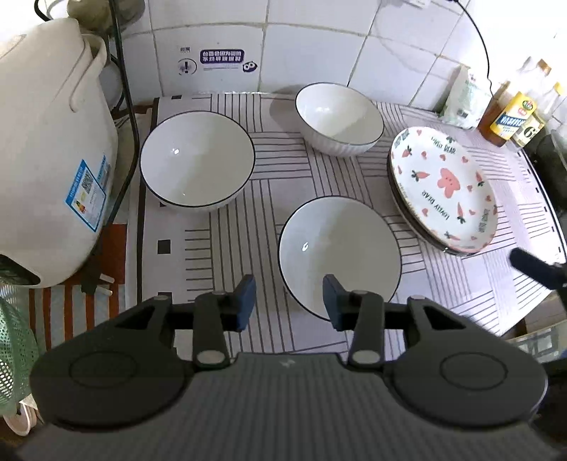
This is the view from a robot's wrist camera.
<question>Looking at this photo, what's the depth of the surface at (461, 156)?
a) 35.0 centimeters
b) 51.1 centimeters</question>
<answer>a</answer>
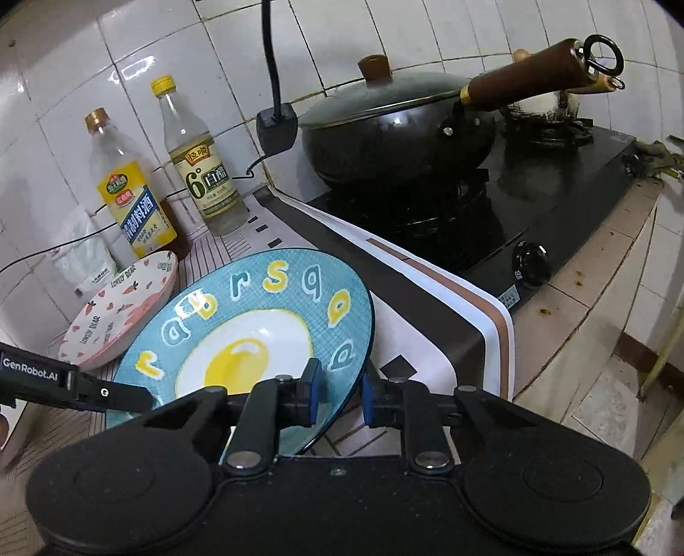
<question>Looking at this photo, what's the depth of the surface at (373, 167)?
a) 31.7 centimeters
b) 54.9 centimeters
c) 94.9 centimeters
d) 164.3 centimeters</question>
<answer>a</answer>
